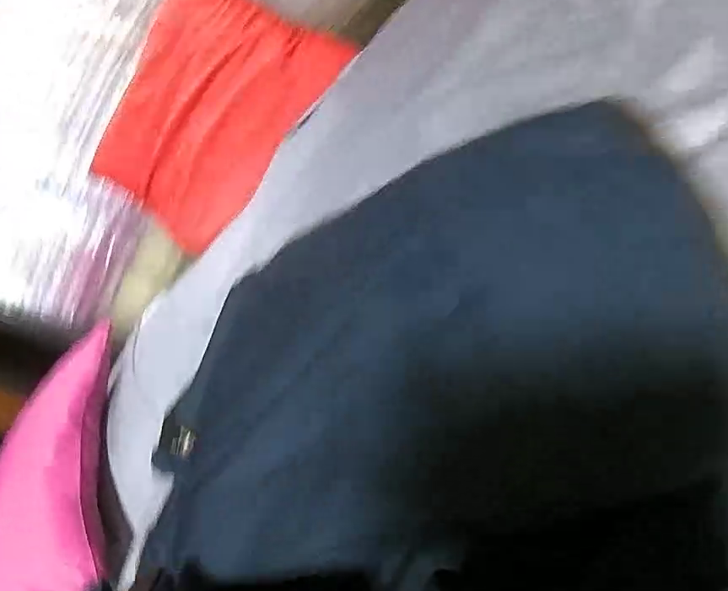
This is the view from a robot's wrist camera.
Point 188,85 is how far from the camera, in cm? 72.4 cm from the camera.
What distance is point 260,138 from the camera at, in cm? About 69.3 cm from the camera.
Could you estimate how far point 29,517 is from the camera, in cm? Its depth is about 50.9 cm.
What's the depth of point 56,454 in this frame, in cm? Around 54.6 cm.
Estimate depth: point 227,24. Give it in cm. 69.6 cm.
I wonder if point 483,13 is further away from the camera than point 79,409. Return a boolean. False
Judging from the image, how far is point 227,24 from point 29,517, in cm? It comes to 74.9 cm.
